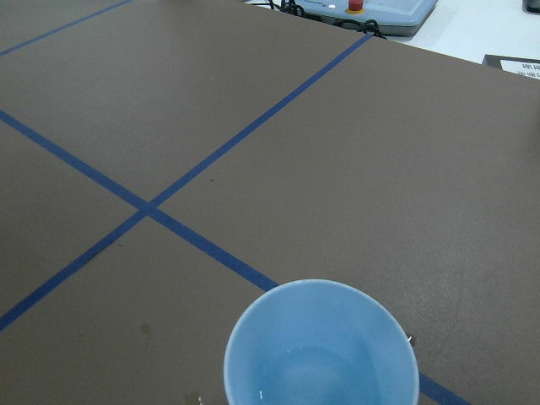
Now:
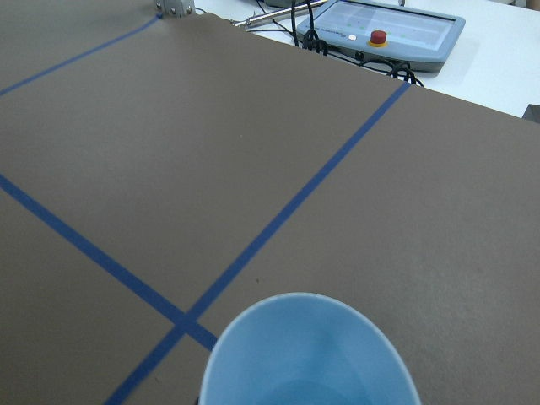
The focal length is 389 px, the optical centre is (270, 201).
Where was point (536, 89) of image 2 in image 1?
[506, 47]
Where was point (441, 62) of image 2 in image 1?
[414, 25]
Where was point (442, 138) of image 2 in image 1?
[392, 76]
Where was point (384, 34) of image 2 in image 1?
[361, 1]
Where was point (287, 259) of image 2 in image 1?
[240, 166]
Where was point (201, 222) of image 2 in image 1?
[170, 142]
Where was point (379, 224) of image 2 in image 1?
[324, 141]
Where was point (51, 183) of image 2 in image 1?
[45, 117]
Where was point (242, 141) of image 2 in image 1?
[213, 82]
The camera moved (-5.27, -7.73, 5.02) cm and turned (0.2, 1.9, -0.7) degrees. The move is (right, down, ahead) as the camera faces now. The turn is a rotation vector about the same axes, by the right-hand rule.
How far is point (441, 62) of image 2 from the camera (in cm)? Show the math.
Same point in image 1: (414, 25)
Lens distortion: small
Corrected for the turn = (414, 25) rotated by (-0.2, -1.9, 0.7) degrees = (401, 30)
Shift in x = 401 − 441 = -40 px
Pixels from centre = 401 − 270 = 131 px
Depth = (focal length × move right − pixels from centre × move ahead) / shift = (389 × (-5.27) − 131 × 5.02) / (-40) = (-2050.03 − 657.62) / (-40) = -2707.65 / (-40) = 67.7 cm
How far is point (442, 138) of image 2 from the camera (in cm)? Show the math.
Same point in image 1: (392, 76)
Lens distortion: small
Corrected for the turn = (392, 76) rotated by (-0.2, -1.9, 0.7) degrees = (379, 80)
Shift in x = 379 − 442 = -63 px
Pixels from centre = 379 − 270 = 109 px
Depth = (focal length × move right − pixels from centre × move ahead) / shift = (389 × (-5.27) − 109 × 5.02) / (-63) = (-2050.03 − 547.18) / (-63) = -2597.21 / (-63) = 41.2 cm
